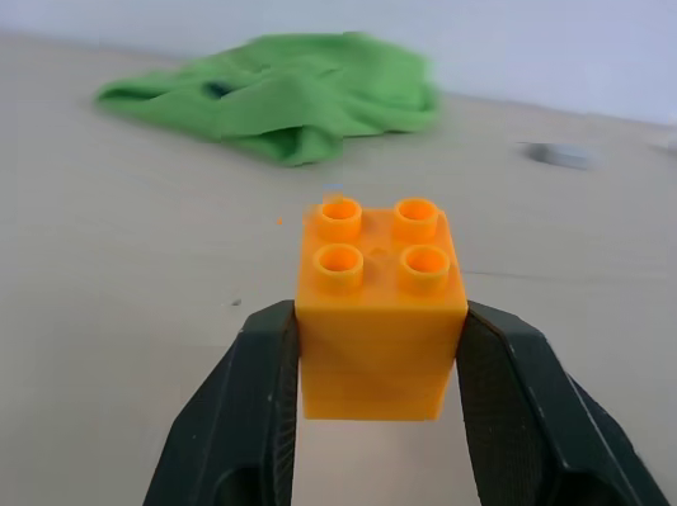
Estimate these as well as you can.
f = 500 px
In real life, the orange-yellow cube is about 4.6 centimetres long.
Side to side, the width of the orange-yellow cube is about 3.0 centimetres.
The distance from the camera to the orange-yellow cube is 8.8 centimetres.
